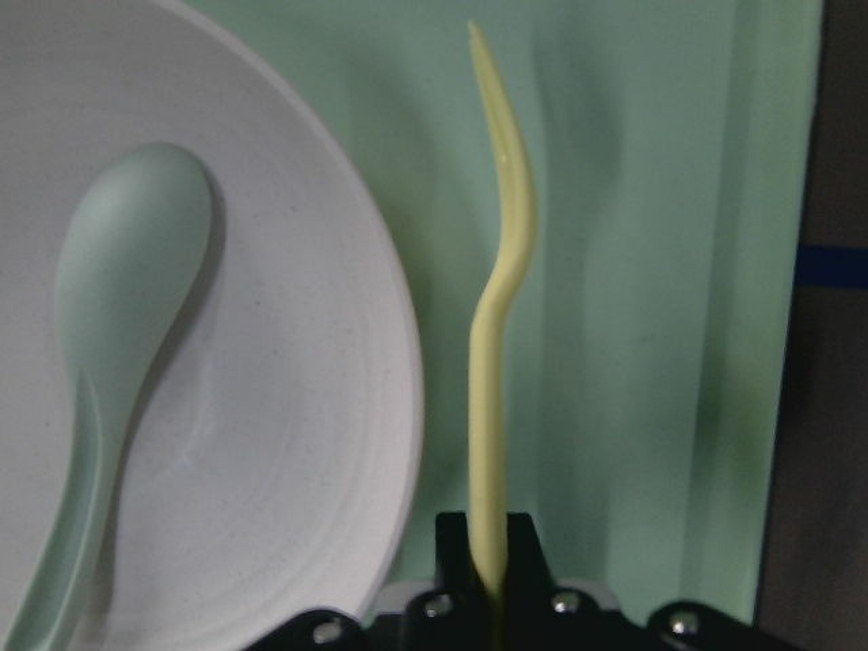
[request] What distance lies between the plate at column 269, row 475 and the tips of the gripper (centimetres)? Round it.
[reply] 6 centimeters
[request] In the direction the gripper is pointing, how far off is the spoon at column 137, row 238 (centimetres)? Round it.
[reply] 1 centimeter
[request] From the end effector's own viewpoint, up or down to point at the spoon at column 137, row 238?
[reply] Up
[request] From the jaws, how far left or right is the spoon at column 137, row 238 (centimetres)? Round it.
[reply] Left: 9 centimeters
